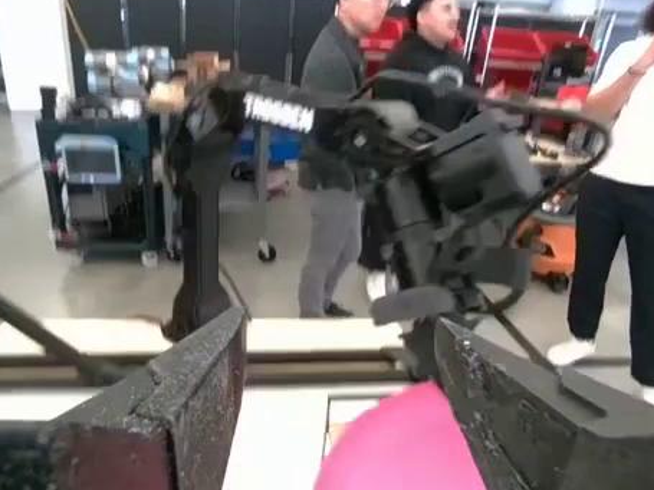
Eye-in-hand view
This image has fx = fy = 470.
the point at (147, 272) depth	262 centimetres
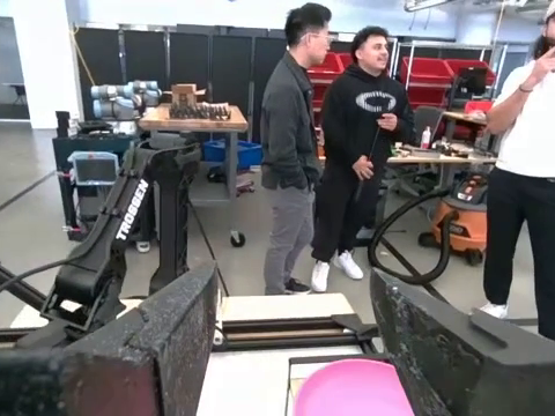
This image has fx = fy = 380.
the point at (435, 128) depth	362 centimetres
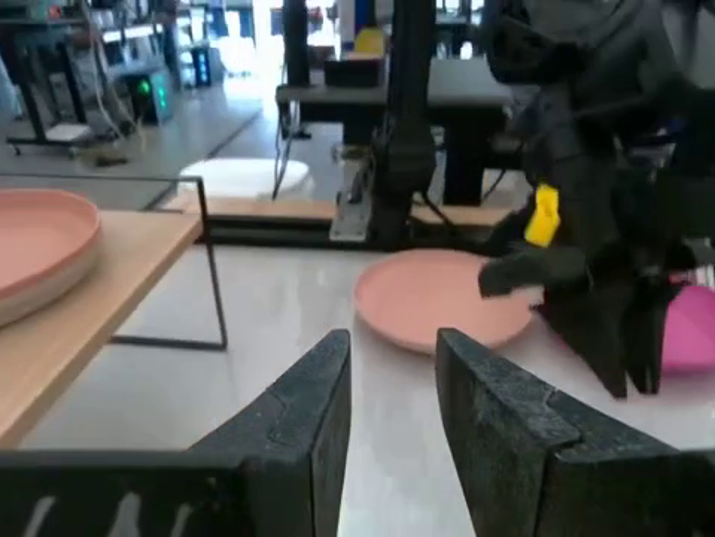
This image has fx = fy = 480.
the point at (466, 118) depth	90 centimetres
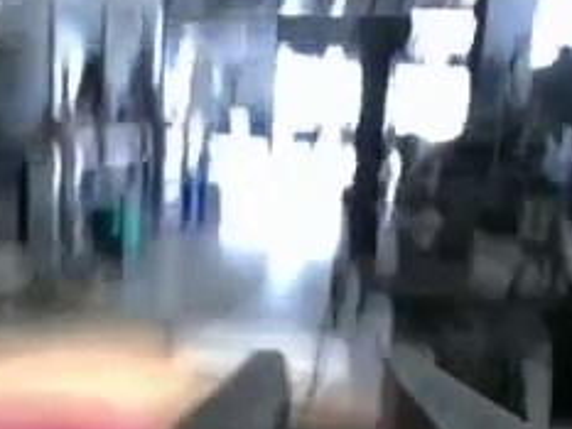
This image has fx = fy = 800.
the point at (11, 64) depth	409 centimetres
